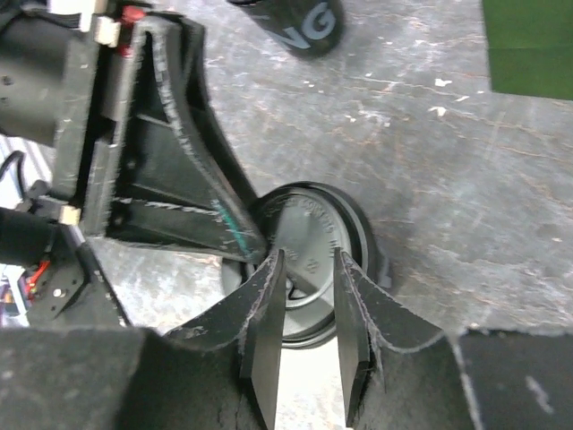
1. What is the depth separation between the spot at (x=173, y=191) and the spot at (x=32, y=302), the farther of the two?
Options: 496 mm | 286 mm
286 mm
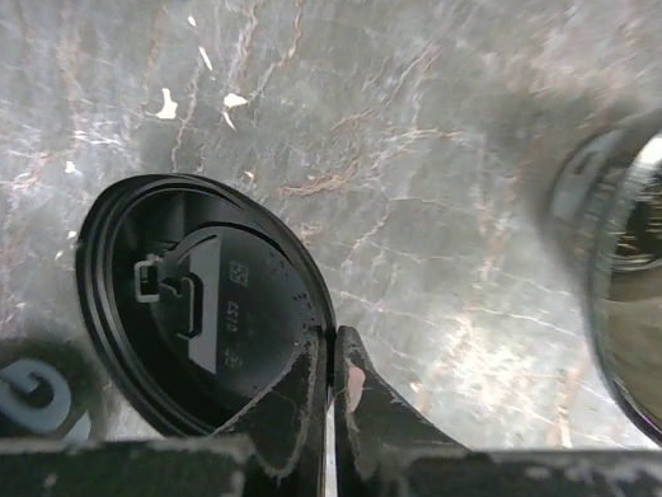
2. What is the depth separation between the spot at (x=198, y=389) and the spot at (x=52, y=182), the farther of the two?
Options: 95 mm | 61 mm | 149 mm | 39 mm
39 mm
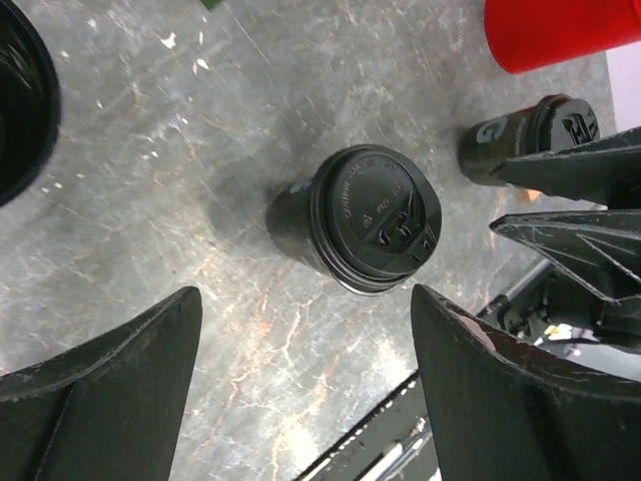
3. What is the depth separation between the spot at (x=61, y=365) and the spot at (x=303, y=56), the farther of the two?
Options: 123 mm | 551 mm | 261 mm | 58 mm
261 mm
